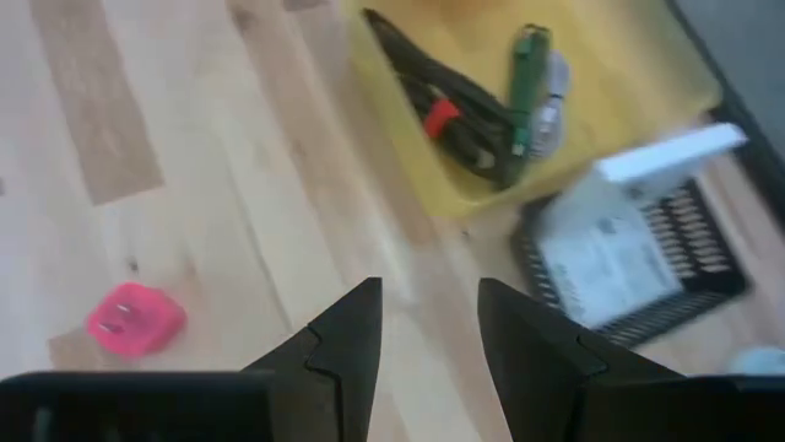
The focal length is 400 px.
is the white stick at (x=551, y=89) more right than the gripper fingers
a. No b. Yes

b. Yes

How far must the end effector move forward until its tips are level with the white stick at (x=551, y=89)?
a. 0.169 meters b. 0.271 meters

b. 0.271 meters

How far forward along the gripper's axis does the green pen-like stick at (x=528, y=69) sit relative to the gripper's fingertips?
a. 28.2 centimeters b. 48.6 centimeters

a. 28.2 centimeters

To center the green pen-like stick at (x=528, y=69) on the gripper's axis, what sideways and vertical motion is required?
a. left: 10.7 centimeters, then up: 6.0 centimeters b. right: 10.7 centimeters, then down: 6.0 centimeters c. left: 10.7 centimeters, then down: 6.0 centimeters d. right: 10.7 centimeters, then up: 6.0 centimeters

d. right: 10.7 centimeters, then up: 6.0 centimeters

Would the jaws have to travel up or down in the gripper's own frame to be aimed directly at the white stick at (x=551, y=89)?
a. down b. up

b. up

